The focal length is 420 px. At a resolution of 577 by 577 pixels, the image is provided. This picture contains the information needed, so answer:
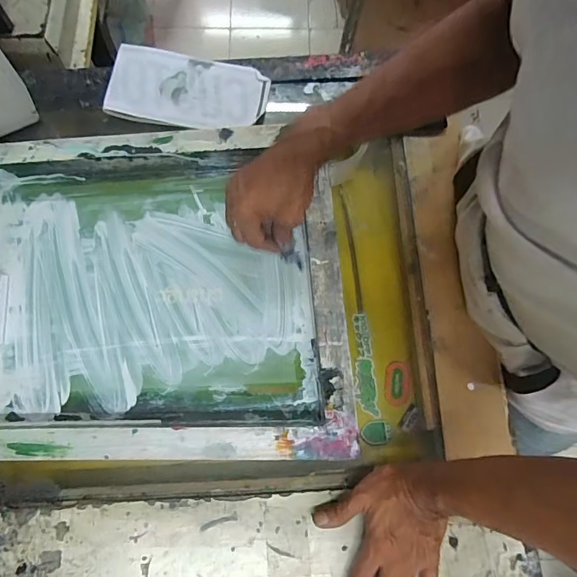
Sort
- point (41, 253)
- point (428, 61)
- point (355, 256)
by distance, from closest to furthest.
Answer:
point (428, 61), point (41, 253), point (355, 256)

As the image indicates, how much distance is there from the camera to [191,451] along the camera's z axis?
15.45 inches

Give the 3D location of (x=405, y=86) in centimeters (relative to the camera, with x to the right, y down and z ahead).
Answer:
(10.0, -17.7, 38.9)

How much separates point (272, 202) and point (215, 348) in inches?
6.64

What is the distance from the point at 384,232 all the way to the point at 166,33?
1395 mm

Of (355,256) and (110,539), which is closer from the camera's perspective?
(110,539)

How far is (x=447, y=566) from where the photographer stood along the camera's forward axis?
0.45 metres

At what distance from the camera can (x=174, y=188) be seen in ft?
1.66

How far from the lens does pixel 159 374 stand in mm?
443

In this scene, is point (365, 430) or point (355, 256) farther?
point (355, 256)

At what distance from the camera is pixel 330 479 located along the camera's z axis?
46.3 cm

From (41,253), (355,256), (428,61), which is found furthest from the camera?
(355,256)

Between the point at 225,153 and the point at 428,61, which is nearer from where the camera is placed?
the point at 428,61

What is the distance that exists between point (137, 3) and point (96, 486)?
1.46 m

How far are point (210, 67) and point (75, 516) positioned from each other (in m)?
0.59

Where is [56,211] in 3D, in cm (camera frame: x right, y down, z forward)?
(-28.8, -9.6, 49.4)

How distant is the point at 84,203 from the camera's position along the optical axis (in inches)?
19.51

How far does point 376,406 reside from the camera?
1.748 feet

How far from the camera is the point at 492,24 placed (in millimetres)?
381

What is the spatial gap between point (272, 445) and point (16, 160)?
439 millimetres

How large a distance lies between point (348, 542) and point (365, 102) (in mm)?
441

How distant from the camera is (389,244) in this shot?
58.5 cm

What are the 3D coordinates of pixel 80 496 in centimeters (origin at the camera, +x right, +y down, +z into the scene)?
(-22.9, 22.9, 42.9)
